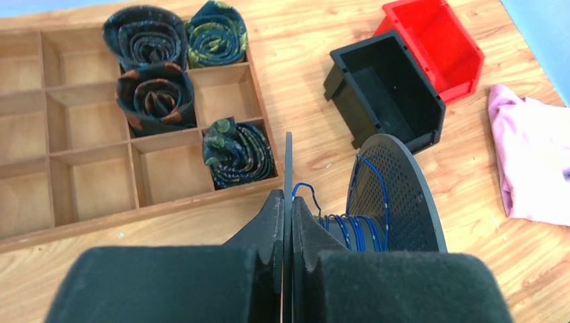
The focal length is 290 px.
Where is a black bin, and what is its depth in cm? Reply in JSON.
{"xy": [378, 87], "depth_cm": 49.1}
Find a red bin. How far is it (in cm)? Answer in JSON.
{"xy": [445, 50], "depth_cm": 50.3}
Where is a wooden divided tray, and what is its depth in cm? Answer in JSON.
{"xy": [91, 178], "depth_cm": 36.5}
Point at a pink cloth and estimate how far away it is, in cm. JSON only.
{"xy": [529, 122], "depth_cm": 50.2}
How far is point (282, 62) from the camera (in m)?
0.472
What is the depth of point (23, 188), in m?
0.347
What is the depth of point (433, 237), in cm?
11.9
